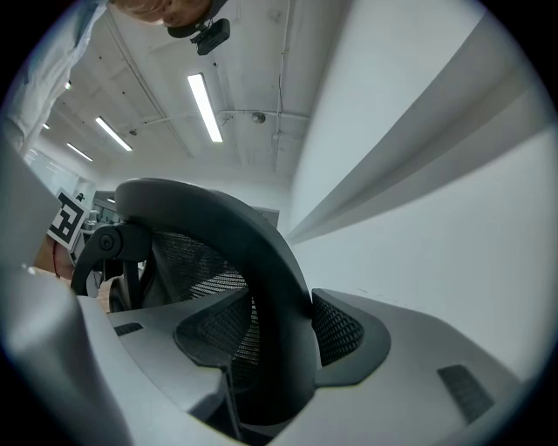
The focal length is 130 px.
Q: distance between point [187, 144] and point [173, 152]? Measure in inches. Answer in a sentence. The straight-line distance between point [187, 144] and point [173, 152] is 38.7 in.
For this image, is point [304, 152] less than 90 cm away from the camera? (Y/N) N
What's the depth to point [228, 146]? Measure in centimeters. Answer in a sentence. Point [228, 146] sits 265.0 cm from the camera.
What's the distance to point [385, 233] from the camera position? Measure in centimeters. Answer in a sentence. Point [385, 233] lies at roughly 42.7 cm from the camera.
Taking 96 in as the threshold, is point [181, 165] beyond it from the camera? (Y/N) Y
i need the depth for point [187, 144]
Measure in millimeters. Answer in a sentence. The distance from the camera to point [187, 144] is 2573 mm.
